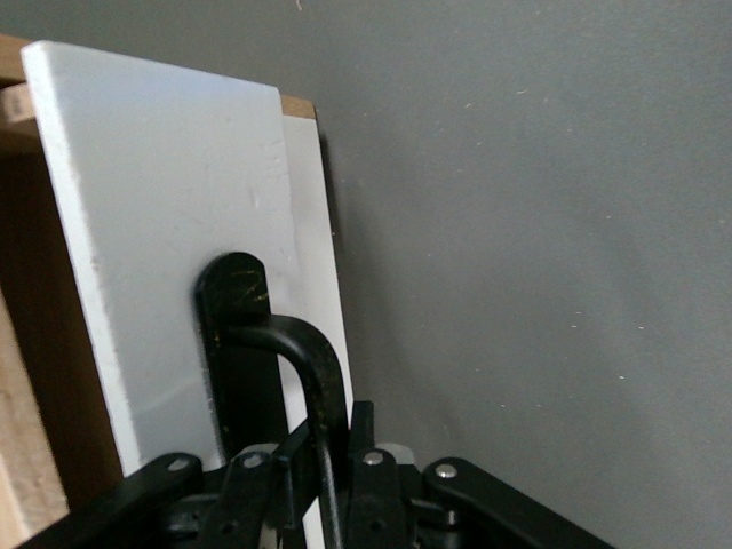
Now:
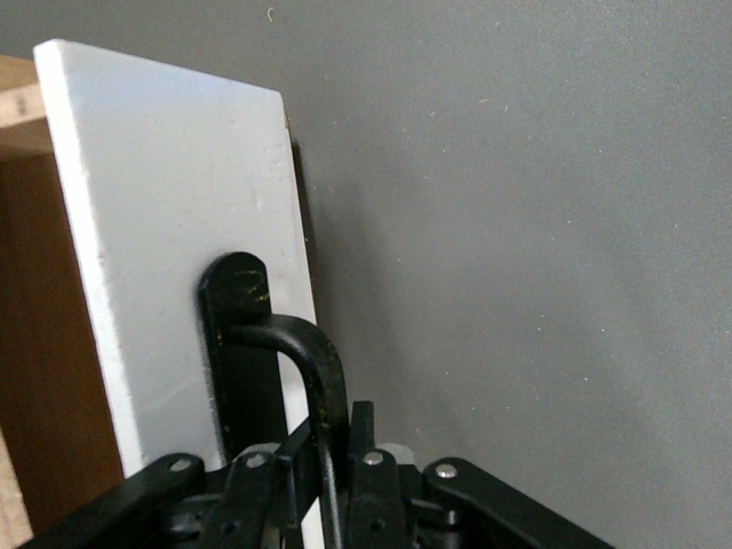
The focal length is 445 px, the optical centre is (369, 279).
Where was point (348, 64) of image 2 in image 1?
[380, 54]
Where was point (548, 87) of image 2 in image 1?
[590, 78]
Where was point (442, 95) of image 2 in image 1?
[477, 86]
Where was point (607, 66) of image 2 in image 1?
[654, 56]
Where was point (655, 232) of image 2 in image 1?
[700, 229]
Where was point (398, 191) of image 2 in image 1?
[430, 185]
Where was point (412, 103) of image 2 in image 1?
[446, 94]
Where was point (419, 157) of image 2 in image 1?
[452, 150]
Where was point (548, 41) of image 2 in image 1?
[591, 30]
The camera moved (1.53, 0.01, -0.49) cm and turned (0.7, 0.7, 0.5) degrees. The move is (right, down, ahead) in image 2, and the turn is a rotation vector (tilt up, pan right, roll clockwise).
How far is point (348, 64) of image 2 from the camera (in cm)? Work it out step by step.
Same point in image 1: (380, 54)
Lens distortion: small
Without the rotation = (380, 54) rotated by (-0.7, -0.7, -0.5) degrees = (373, 61)
Shift in x = 373 − 348 = 25 px
Pixels from centre = 373 − 369 = 4 px
Depth = (focal length × move right − pixels from centre × move ahead) / shift = (445 × 1.53 − 4 × (-0.49)) / 25 = (680.85 − (-1.96)) / 25 = 682.81 / 25 = 27.3 cm
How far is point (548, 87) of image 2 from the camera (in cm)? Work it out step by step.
Same point in image 1: (590, 78)
Lens distortion: small
Without the rotation = (590, 78) rotated by (-0.7, -0.7, -0.5) degrees = (580, 84)
Shift in x = 580 − 548 = 32 px
Pixels from centre = 580 − 369 = 211 px
Depth = (focal length × move right − pixels from centre × move ahead) / shift = (445 × 1.53 − 211 × (-0.49)) / 32 = (680.85 − (-103.39)) / 32 = 784.24 / 32 = 24.5 cm
